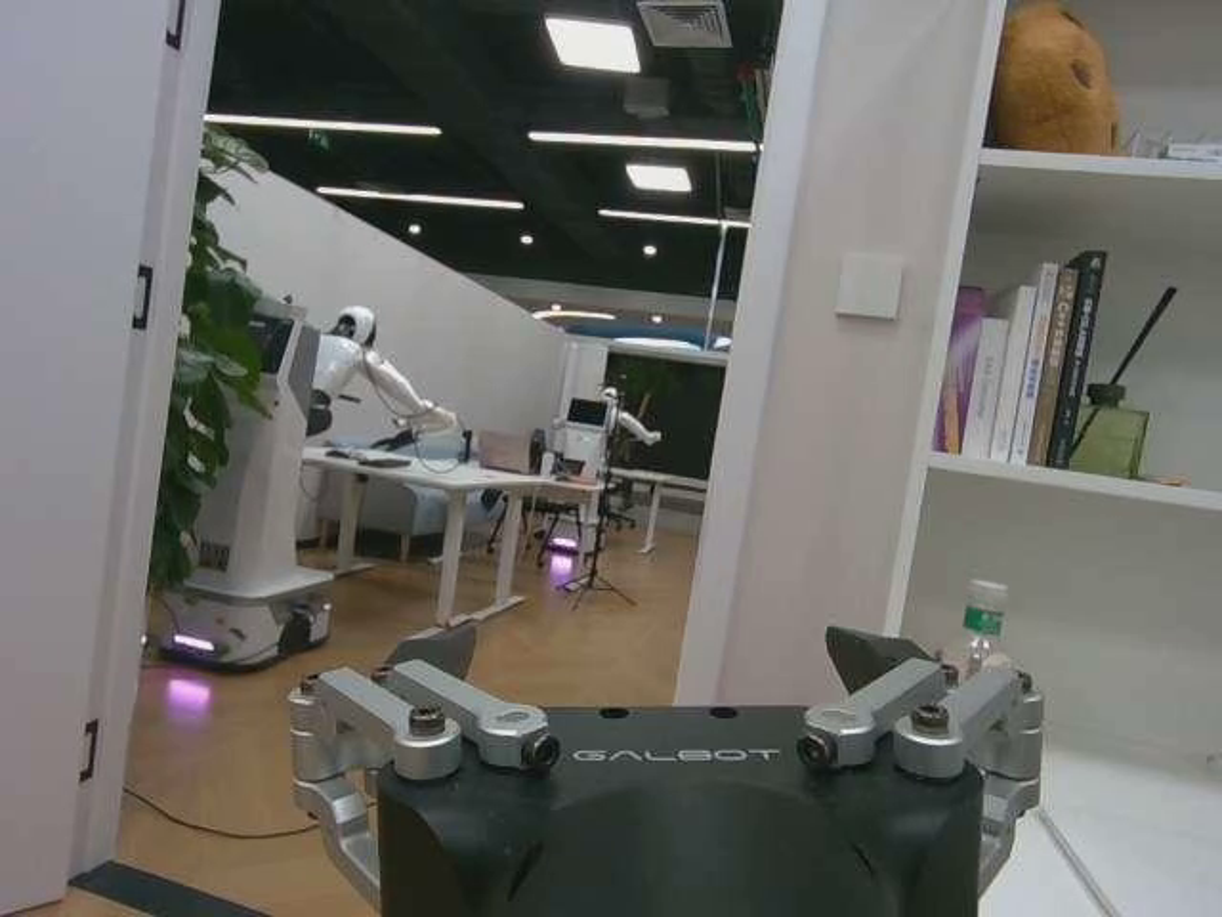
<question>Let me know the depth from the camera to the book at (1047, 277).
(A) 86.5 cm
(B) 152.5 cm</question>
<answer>A</answer>
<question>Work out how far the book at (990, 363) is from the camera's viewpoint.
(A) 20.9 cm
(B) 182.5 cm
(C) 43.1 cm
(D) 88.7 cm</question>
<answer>D</answer>
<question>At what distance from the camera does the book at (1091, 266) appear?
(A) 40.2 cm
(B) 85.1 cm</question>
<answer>B</answer>
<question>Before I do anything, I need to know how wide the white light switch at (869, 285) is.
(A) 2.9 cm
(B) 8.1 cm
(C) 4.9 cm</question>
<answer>B</answer>
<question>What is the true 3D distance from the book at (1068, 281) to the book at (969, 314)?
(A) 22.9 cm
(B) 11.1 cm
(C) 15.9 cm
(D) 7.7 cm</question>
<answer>B</answer>
